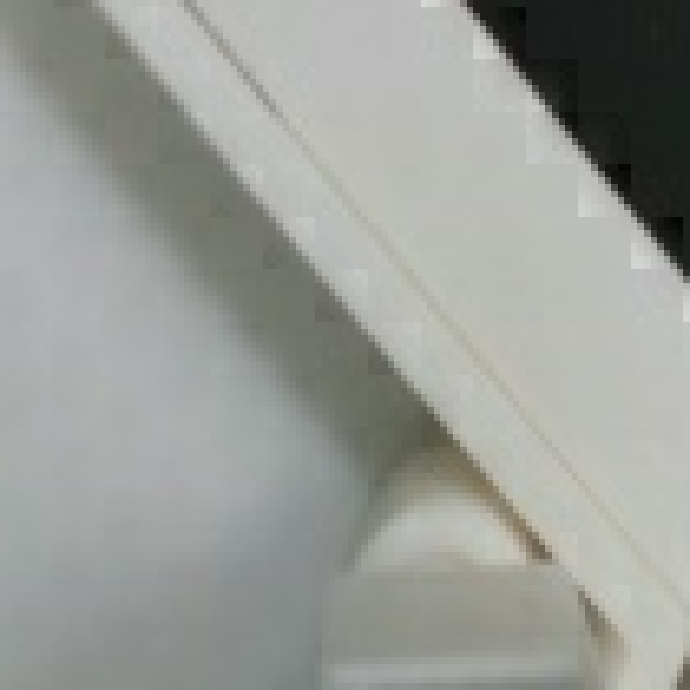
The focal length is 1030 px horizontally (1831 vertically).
Estimate how far from the lens the point at [239, 430] is.
a. 6.5 inches b. 15.6 inches c. 10.1 inches d. 24.0 inches
-> a. 6.5 inches
Calculate the distance from the point at [9, 653] to the point at [325, 23].
a. 5.9 inches b. 3.3 inches c. 10.6 inches d. 19.1 inches
-> b. 3.3 inches
What distance is the point at [325, 23] from the camera at?
a. 8.7 inches b. 5.2 inches
-> b. 5.2 inches
Check whether the distance from the camera to the point at [200, 489] is below 10 inches.
a. No b. Yes
-> b. Yes
From where the camera sits, does the point at [548, 128] lie nearer than the point at [9, 653]?
a. Yes b. No
-> a. Yes
Calculate the distance from the point at [167, 548] to the point at [548, 128].
a. 2.9 inches b. 2.0 inches c. 6.0 inches d. 4.2 inches
-> a. 2.9 inches
What distance is the point at [95, 299] from the camera at?
a. 6.6 inches b. 3.8 inches c. 2.2 inches
-> a. 6.6 inches
Between the point at [239, 430] and the point at [200, 489], what's the distance?
-> 0.3 inches.
